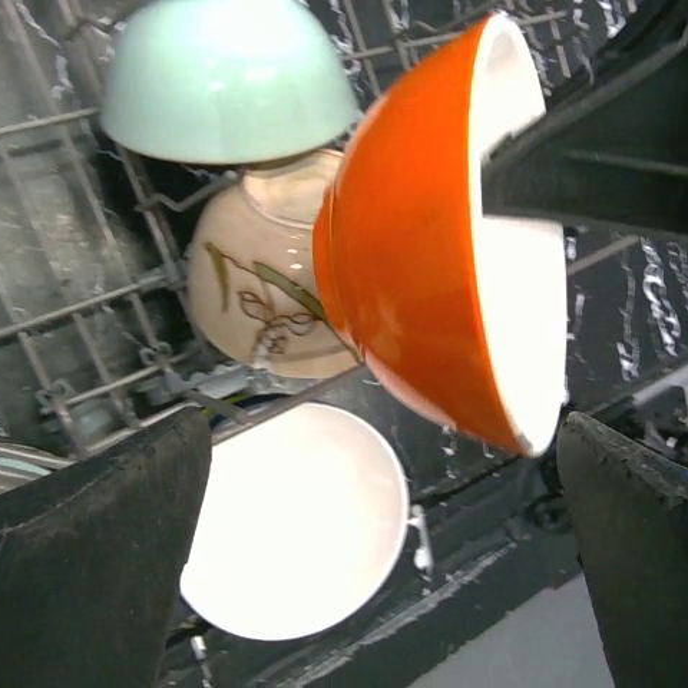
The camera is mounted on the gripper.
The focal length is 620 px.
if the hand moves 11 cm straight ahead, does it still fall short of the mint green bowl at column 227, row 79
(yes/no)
Yes
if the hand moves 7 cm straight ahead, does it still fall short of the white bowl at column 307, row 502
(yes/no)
No
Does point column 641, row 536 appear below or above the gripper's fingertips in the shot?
In the shot, point column 641, row 536 is below the gripper's fingertips.
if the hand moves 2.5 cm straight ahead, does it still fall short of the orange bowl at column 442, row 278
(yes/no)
No
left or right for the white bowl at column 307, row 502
Easy: left.
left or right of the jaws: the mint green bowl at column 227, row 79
Pretty sure it's left.
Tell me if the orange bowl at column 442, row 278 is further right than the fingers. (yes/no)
Yes
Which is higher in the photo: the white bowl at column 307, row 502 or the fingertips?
The fingertips are higher in the photo.
